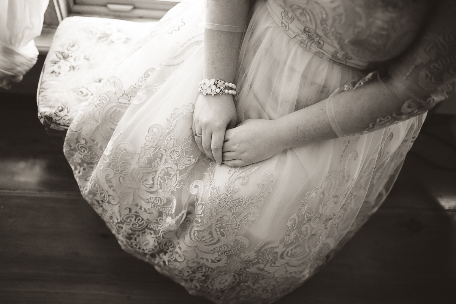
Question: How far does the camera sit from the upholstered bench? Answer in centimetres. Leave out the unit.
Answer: 86.2

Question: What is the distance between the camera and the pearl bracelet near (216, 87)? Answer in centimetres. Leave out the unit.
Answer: 66.0

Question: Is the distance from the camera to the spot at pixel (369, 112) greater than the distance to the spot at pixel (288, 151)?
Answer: No

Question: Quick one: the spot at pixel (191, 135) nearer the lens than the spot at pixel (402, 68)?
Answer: No

